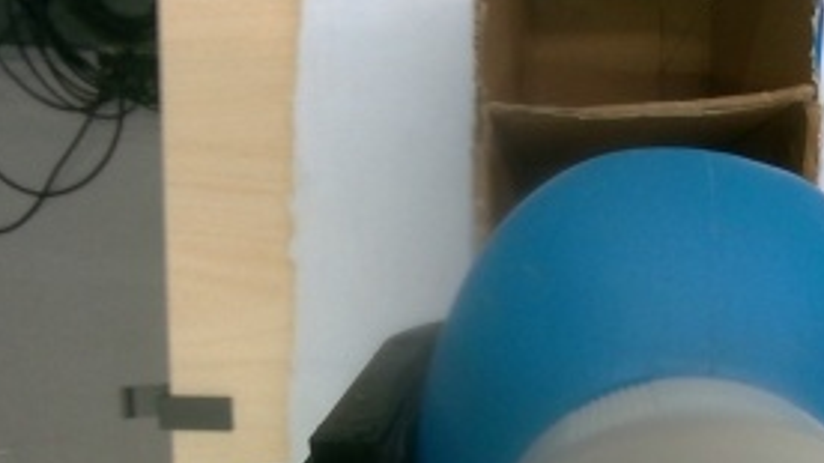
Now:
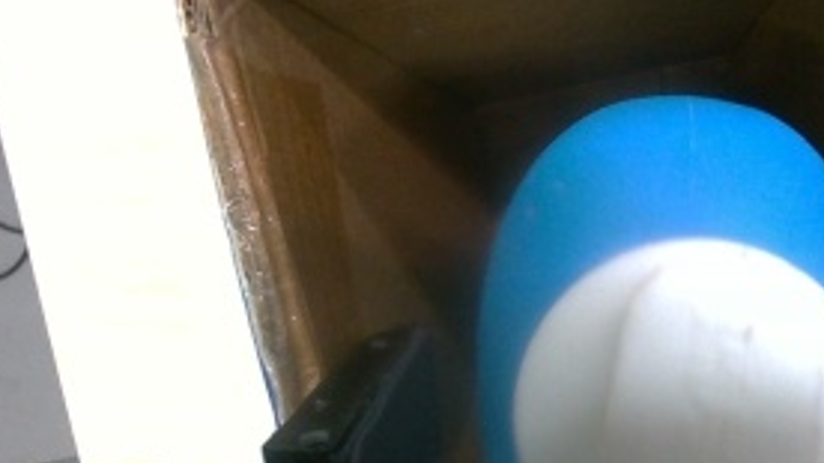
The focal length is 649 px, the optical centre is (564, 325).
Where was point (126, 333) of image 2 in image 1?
[230, 290]
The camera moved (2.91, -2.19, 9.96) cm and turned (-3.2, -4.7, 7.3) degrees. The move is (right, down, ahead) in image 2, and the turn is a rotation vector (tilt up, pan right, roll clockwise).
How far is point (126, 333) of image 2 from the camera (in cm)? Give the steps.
Same point in image 1: (230, 290)
Lens distortion: small
Corrected for the turn = (230, 290) rotated by (3.2, 4.7, -7.3) degrees = (290, 294)
Shift in x = 290 - 126 = 164 px
Pixels from centre = 290 - 564 = -274 px
Depth = (focal length × move right - pixels from centre × move ahead) / shift = (649 × 2.91 - (-274) × 9.96) / 164 = (1888.59 - (-2729.04)) / 164 = 4617.63 / 164 = 28.2 cm
